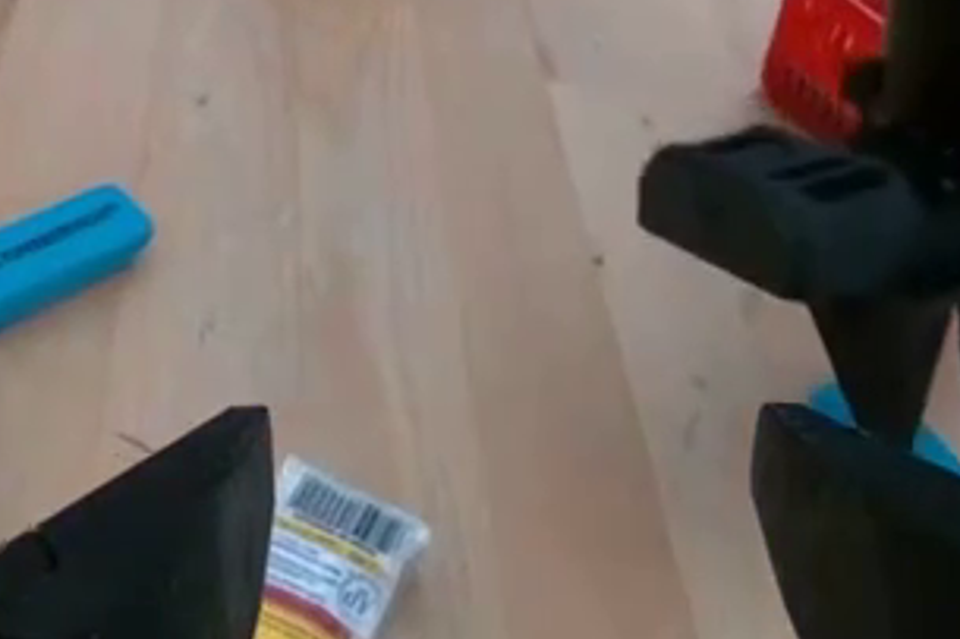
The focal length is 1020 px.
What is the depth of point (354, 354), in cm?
27.1
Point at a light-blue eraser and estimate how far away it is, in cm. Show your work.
Pixel: (77, 243)
Edges: (14, 221), (54, 300)
Apparent size = sqrt((54 - 14)**2 + (300 - 221)**2) = 89 px
Real size ~ 2.3 cm
Depth = focal length * real size / apparent size = 1020 * 2.3 / 89 = 26.4 cm
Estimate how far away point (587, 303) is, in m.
0.31
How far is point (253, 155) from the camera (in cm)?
31.5
